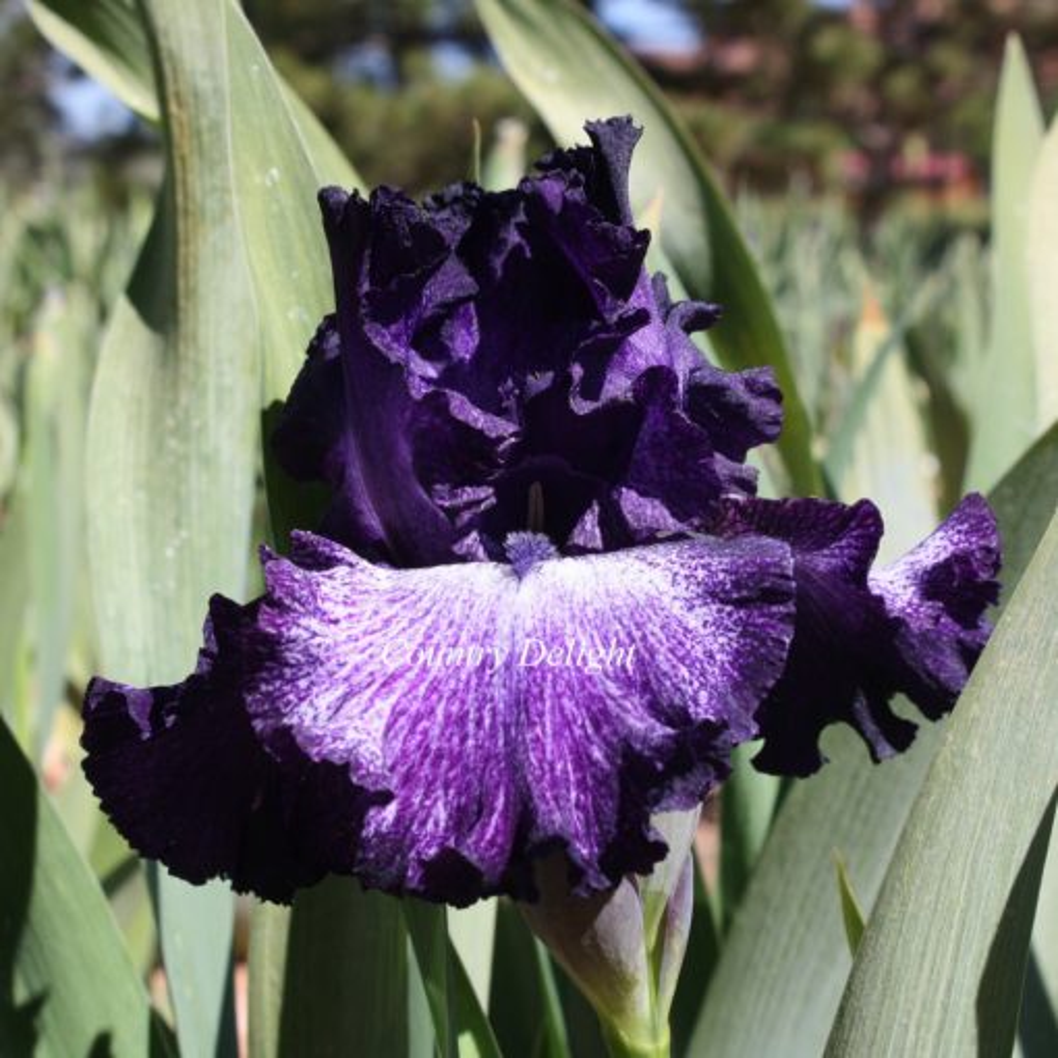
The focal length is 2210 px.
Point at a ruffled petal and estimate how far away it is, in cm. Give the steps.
Pixel: (517, 698)
Opposite edges: (256, 722), (774, 677)
Span in pixels = √((774 − 256)² + (722 − 677)²) = 520 px
Actual span ≈ 8.0 cm
Depth = focal length × actual span / span in pixels = 2210 × 8.0 / 520 = 34.0 cm
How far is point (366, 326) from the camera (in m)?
0.372
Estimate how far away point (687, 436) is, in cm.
37.8
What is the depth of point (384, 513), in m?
0.376
